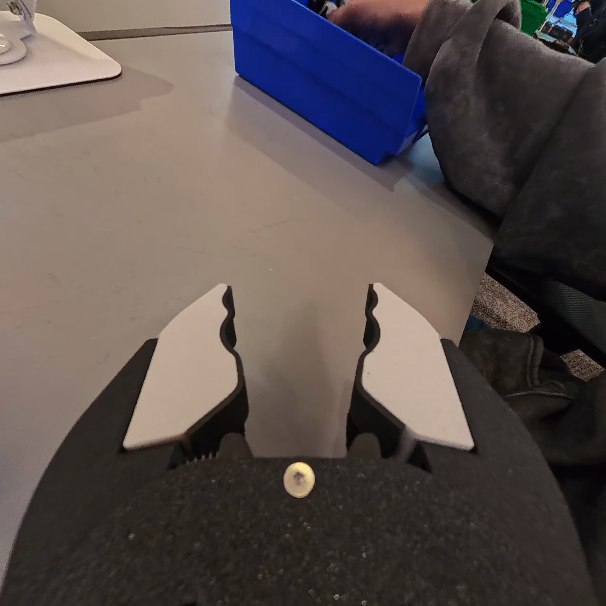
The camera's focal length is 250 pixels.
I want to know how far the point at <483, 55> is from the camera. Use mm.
The estimated depth of the point at <483, 55> from the camera is 261 millimetres.

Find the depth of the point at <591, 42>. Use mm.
From where the picture was taken, the point at <591, 42> is about 2134 millimetres away.

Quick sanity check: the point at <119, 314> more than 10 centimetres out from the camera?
Yes

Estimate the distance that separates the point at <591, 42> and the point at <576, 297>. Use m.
The actual distance between the point at <591, 42> and the point at <576, 297> is close to 3.515 metres.

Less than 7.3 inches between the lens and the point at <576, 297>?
No

